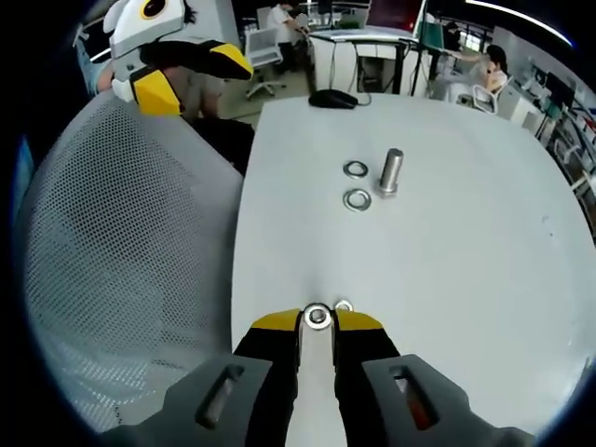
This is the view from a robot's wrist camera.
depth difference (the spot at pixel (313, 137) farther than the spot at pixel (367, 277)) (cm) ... 13.3
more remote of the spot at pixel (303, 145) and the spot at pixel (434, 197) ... spot at pixel (303, 145)
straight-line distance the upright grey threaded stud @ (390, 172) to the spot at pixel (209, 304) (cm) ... 26.0
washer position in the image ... (318, 316)
